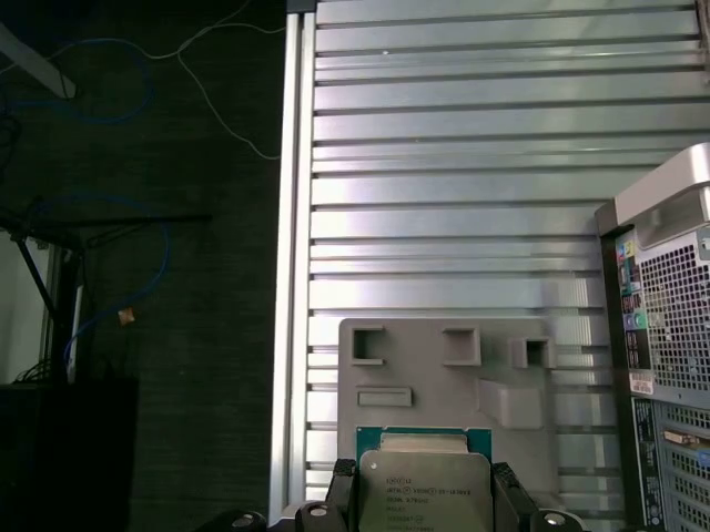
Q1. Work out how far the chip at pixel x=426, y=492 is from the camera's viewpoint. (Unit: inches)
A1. 5.0 in

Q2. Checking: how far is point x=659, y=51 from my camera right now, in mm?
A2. 504 mm

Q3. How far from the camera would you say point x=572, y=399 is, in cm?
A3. 44.3 cm

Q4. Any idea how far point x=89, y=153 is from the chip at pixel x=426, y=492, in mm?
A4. 1699 mm

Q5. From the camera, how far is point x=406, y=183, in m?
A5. 0.501 m

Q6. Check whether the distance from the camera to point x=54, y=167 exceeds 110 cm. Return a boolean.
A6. true

